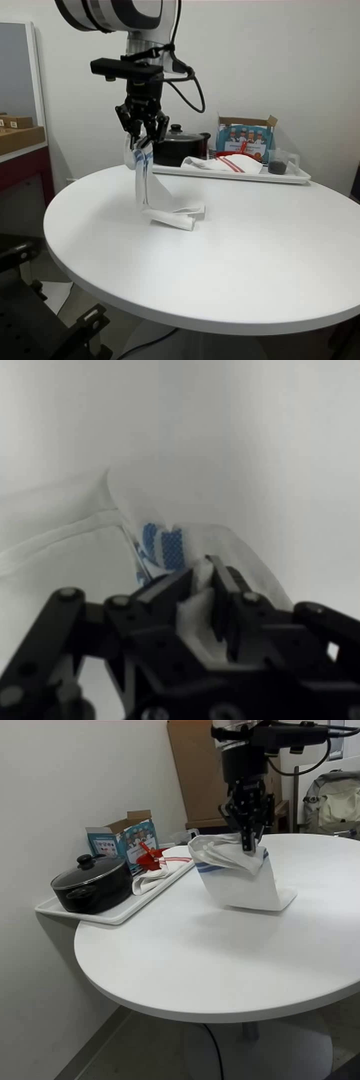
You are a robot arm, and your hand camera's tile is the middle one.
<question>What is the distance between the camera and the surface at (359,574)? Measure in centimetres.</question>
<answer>40.0 cm</answer>
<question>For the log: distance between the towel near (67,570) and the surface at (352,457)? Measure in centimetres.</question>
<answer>27.7 cm</answer>
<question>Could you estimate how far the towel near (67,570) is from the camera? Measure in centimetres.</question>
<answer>31.9 cm</answer>
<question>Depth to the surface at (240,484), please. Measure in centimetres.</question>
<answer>34.2 cm</answer>
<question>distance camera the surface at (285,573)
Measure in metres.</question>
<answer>0.381 m</answer>
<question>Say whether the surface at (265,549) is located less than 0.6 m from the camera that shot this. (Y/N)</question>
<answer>Y</answer>
